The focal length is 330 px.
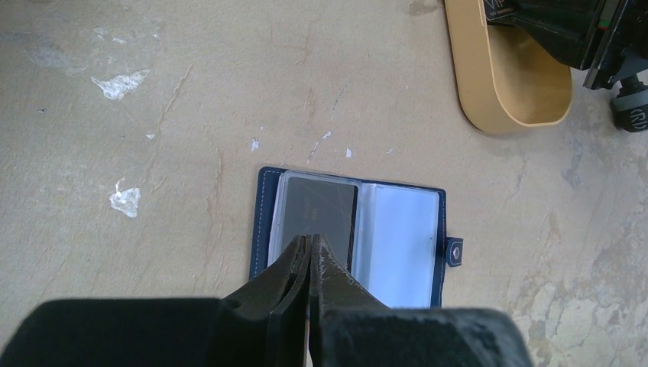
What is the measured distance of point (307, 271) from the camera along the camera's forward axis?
9.7 centimetres

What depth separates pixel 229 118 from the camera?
0.220 meters

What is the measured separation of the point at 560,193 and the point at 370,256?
243 millimetres

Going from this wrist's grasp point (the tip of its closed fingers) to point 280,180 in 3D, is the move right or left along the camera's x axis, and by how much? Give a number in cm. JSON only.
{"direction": "left", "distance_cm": 2.4}

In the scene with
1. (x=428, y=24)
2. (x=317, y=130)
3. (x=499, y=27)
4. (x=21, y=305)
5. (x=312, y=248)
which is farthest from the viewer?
(x=499, y=27)

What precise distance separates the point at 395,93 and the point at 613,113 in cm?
31.3

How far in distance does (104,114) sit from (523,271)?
1.206ft

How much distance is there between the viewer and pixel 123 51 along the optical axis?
198mm

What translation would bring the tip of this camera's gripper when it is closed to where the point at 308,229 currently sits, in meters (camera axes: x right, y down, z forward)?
(-0.006, 0.004, 0.076)

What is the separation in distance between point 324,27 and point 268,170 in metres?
0.122

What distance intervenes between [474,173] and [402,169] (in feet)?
0.260

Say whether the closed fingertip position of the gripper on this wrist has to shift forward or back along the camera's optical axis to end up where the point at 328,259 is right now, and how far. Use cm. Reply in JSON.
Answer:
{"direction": "back", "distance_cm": 4.0}

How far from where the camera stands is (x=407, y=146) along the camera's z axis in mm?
273

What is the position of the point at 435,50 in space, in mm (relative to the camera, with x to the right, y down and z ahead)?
(95, -121, 292)

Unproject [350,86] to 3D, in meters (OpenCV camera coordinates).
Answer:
(0.017, -0.078, 0.257)

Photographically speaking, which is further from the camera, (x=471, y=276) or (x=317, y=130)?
(x=471, y=276)

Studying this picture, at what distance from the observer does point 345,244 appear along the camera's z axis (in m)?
0.234

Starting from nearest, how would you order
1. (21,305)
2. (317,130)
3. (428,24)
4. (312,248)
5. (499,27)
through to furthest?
(312,248) < (21,305) < (317,130) < (428,24) < (499,27)

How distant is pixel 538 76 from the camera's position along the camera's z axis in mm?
316

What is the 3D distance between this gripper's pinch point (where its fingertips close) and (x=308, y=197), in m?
0.079

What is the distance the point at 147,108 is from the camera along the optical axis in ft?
0.659

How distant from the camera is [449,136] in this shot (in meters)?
0.292

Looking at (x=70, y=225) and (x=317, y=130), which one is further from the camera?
(x=317, y=130)

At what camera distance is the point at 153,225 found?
19.8 cm

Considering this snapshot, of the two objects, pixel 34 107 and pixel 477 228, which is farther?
pixel 477 228

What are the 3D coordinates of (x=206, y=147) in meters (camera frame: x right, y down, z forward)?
(-0.079, -0.026, 0.213)

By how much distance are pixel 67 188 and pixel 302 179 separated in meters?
0.135
